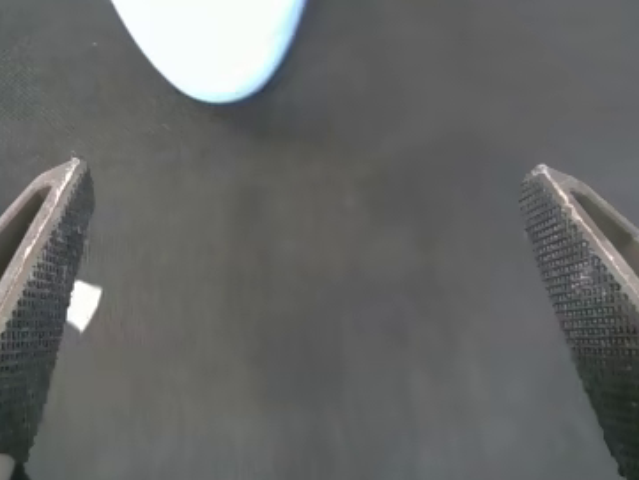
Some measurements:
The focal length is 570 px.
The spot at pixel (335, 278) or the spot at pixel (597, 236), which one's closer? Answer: That would be the spot at pixel (597, 236).
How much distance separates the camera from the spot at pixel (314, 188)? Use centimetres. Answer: The spot at pixel (314, 188) sits about 23.4 centimetres away.
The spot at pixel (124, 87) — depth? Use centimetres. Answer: Looks like 23.6 centimetres.
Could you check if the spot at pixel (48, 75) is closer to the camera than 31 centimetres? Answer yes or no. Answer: Yes
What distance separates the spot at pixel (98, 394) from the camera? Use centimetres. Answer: It's roughly 20.7 centimetres from the lens.
